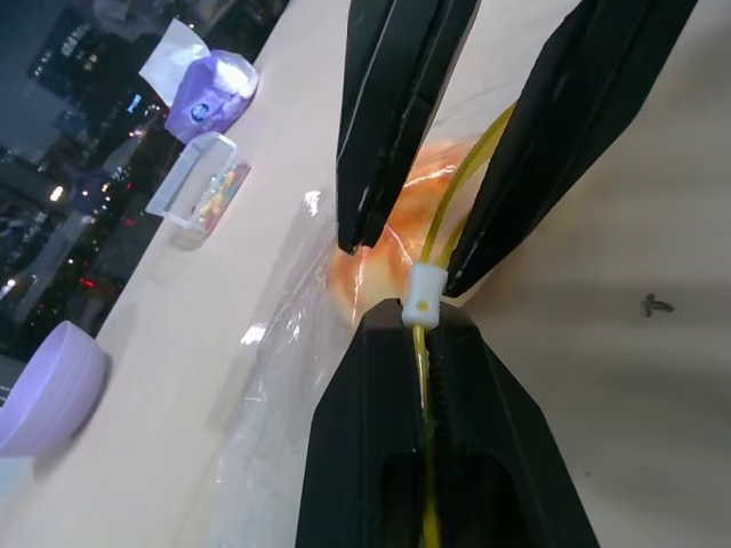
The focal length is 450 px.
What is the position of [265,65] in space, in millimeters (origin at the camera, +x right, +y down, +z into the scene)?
(-143, -307, 639)

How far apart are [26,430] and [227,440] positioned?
24.4 cm

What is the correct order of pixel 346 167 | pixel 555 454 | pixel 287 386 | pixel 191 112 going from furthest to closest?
pixel 191 112 → pixel 287 386 → pixel 346 167 → pixel 555 454

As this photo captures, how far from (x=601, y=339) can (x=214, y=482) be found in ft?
0.69

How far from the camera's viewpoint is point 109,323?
1.853 ft

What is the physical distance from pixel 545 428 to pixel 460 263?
0.04 meters

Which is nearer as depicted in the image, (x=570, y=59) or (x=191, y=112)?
(x=570, y=59)

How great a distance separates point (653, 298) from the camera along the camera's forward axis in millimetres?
139

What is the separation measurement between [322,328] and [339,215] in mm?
157

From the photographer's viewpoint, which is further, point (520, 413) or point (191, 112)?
point (191, 112)

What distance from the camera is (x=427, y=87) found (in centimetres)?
7.4

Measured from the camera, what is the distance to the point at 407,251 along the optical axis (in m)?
0.17

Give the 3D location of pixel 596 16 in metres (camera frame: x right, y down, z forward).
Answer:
(0.035, -0.039, 0.066)

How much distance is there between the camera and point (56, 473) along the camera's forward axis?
17.15 inches

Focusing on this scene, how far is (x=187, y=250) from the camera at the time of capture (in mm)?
481

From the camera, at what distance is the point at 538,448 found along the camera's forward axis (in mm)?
61

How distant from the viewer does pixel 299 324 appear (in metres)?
0.26
